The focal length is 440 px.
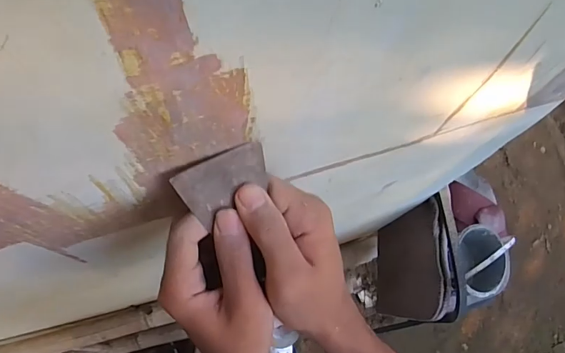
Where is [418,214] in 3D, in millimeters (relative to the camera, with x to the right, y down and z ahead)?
(308, 73, 947)

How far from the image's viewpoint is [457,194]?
1298 millimetres

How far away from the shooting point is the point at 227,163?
259 millimetres

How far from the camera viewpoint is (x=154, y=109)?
0.180 m

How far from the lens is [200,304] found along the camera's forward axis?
0.872 feet

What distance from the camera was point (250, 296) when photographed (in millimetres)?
265

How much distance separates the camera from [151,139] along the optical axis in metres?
0.206

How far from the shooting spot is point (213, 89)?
18.6 cm

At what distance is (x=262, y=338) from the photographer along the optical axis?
28.1 cm

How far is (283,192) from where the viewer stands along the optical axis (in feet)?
0.890

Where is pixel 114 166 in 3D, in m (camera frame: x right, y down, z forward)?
(-0.088, -0.006, 0.222)
